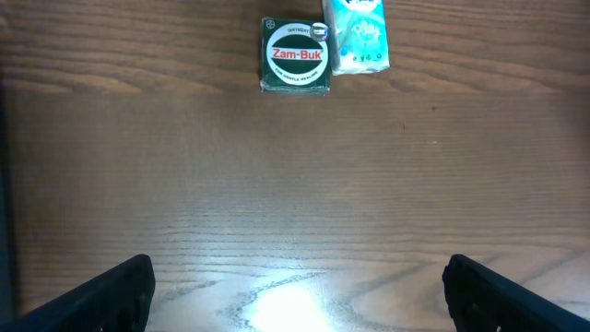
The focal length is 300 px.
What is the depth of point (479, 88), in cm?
31.8
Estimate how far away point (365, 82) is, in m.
0.30
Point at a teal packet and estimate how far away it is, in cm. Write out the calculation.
Location: (355, 17)
Edge pixels: (330, 38), (386, 32)
Apparent size = sqrt((386 - 330)^2 + (38 - 32)^2) = 56 px
Real size: about 5.1 cm
Distance = focal length * real size / apparent size = 300 * 5.1 / 56 = 27.3 cm
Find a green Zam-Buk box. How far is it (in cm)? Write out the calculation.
Location: (296, 59)
Edge pixels: (295, 93), (296, 20)
Apparent size = sqrt((296 - 295)^2 + (93 - 20)^2) = 73 px
Real size: about 6.5 cm
Distance = focal length * real size / apparent size = 300 * 6.5 / 73 = 26.7 cm
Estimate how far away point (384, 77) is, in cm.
30.5
